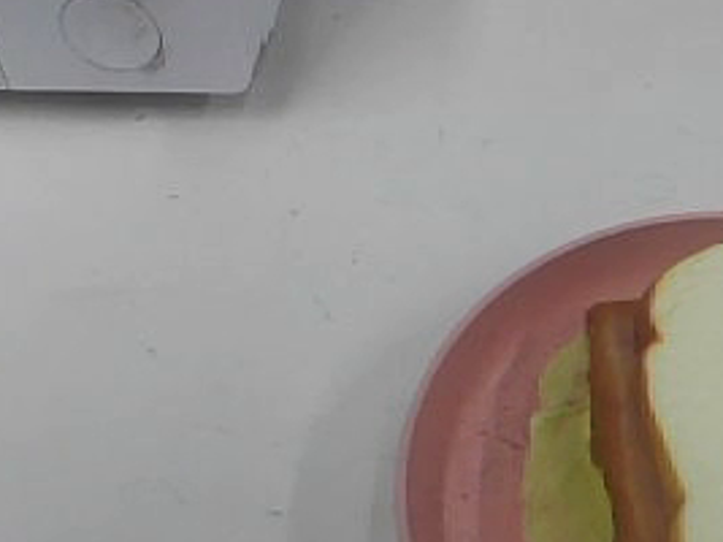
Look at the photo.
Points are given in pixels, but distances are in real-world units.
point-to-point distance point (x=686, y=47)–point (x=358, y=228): 6.6 inches.
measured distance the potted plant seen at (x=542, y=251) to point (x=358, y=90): Not in this picture.
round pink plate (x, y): (x=467, y=510)
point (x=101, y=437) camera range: 17.6 inches.
